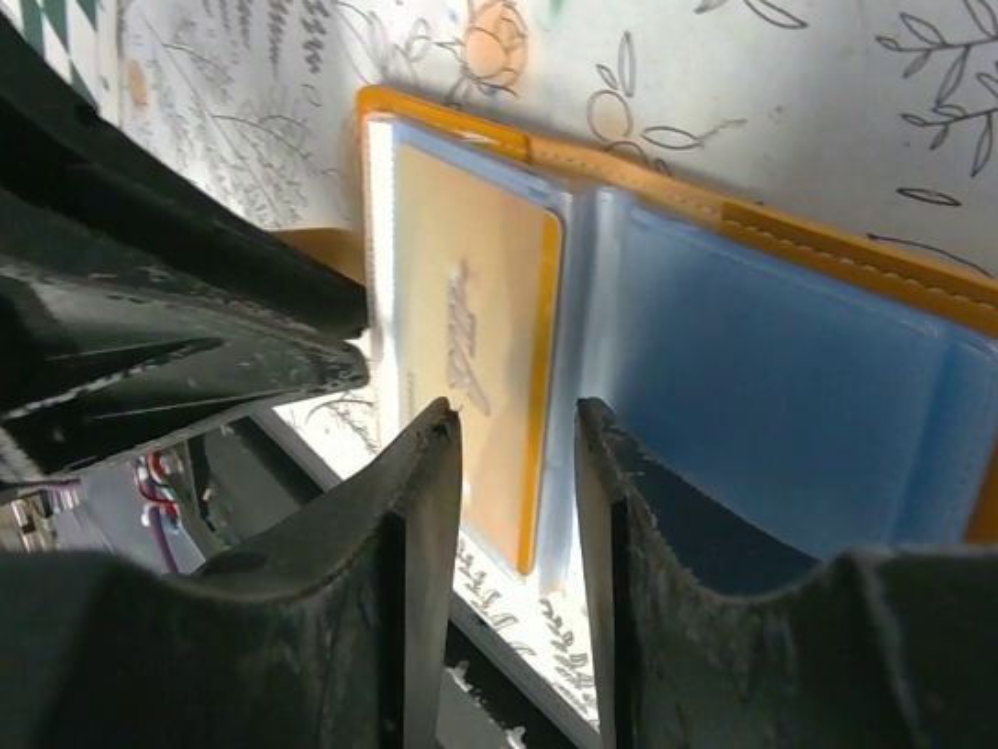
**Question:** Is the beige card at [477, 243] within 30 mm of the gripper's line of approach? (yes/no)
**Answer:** yes

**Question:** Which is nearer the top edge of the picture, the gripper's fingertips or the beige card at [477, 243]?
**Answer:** the beige card at [477, 243]

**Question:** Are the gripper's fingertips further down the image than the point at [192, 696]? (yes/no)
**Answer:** no

